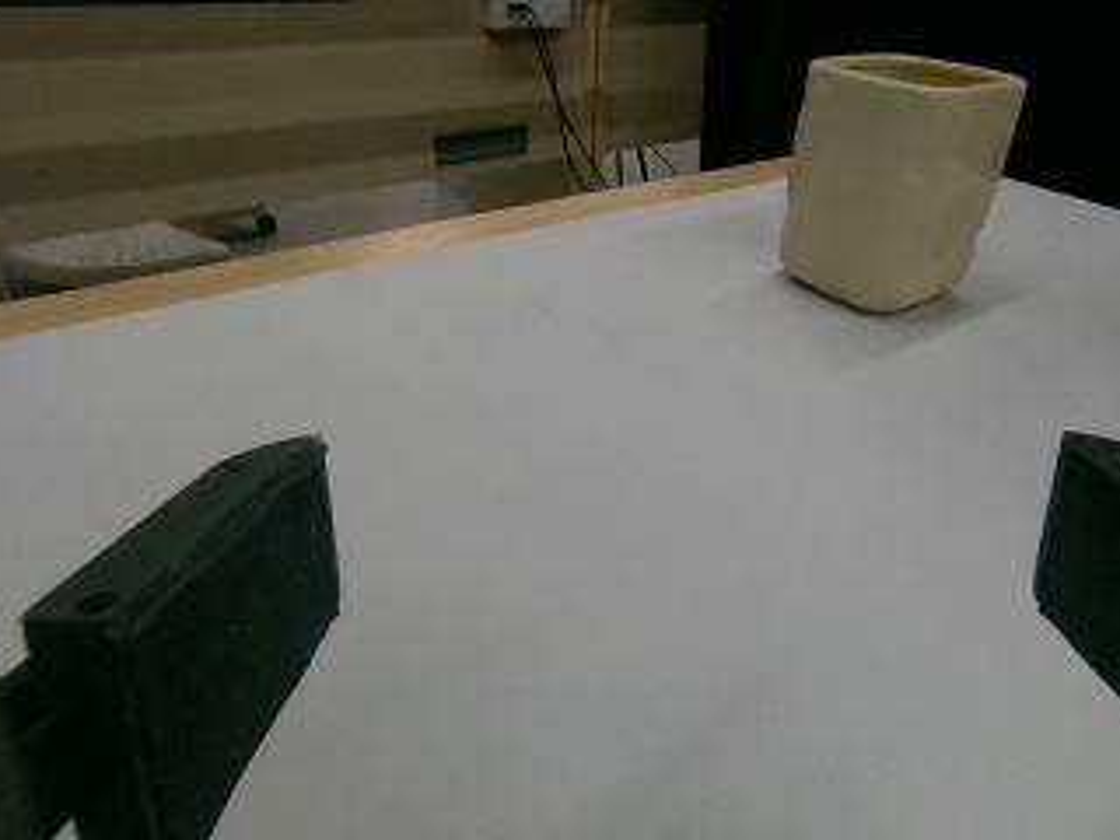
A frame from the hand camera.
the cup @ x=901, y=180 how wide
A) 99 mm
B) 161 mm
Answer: A)
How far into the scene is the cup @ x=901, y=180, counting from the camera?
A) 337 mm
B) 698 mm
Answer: A)
